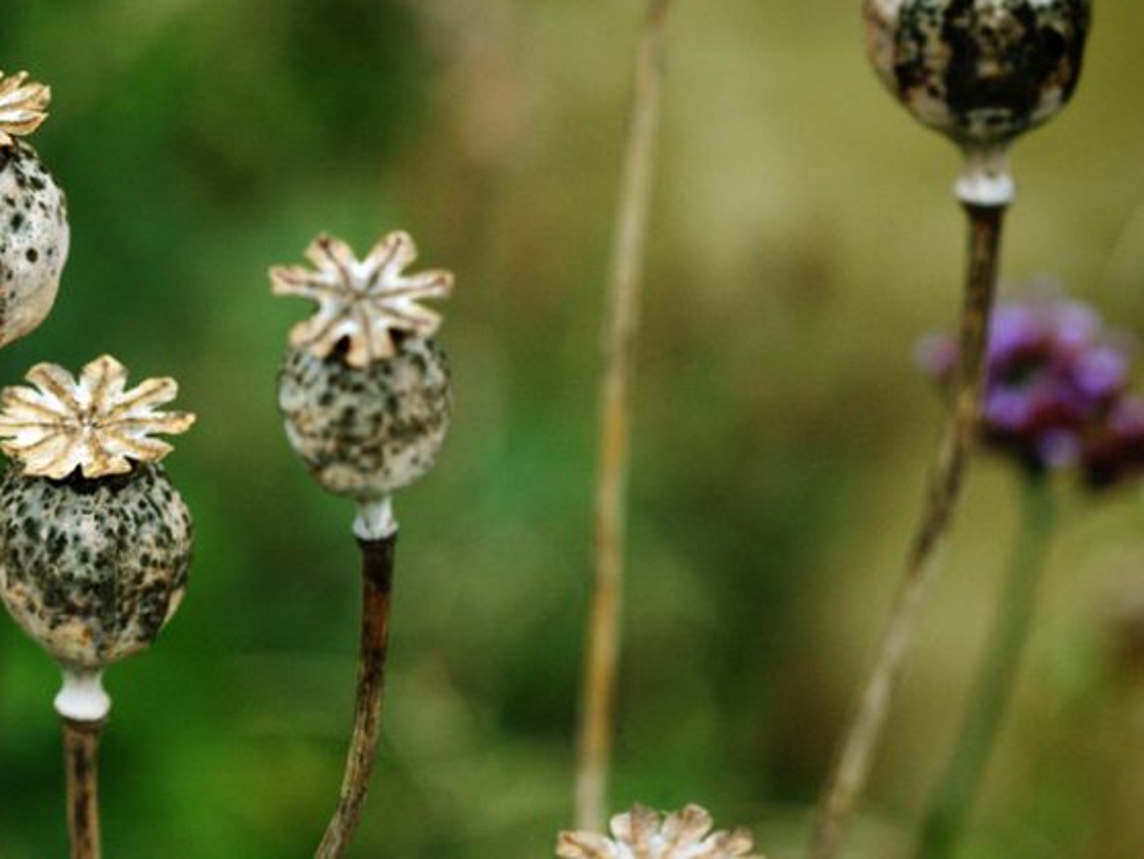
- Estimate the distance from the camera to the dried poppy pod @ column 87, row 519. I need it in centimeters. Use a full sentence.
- Along the camera's viewing axis, the dried poppy pod @ column 87, row 519 is 46.8 cm out.
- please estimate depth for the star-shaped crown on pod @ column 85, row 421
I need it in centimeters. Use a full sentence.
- As far as I can tell, the star-shaped crown on pod @ column 85, row 421 is 47.1 cm from the camera.
